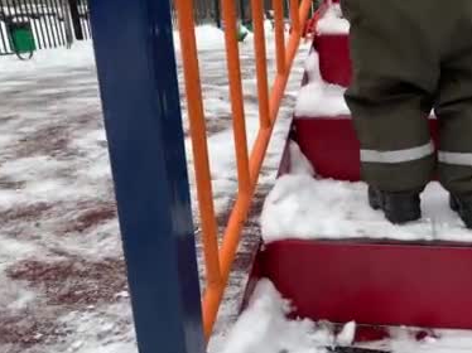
viewer distance to the winter boot at 396,204: 1.38m.
